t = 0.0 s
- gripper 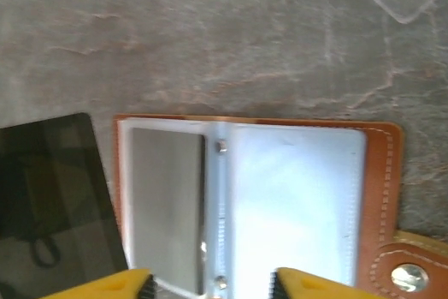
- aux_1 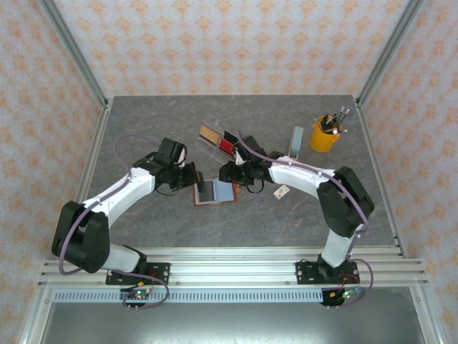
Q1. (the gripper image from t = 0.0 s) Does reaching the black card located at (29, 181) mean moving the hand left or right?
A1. left

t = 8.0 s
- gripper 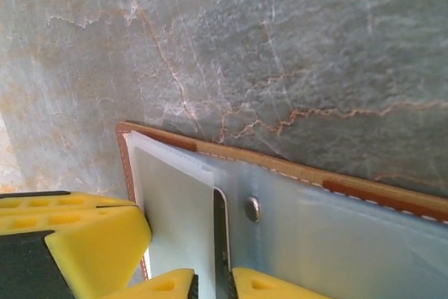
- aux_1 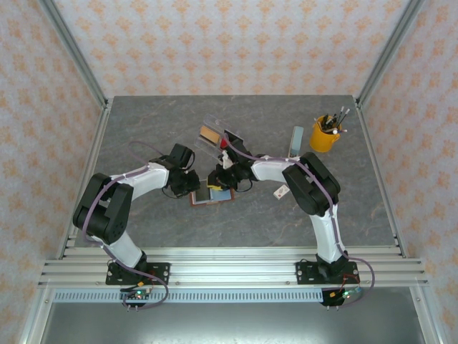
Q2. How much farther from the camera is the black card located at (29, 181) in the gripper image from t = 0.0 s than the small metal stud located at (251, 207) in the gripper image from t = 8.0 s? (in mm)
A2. 53

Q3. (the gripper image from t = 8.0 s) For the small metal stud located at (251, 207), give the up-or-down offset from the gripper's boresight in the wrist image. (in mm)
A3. 23 up

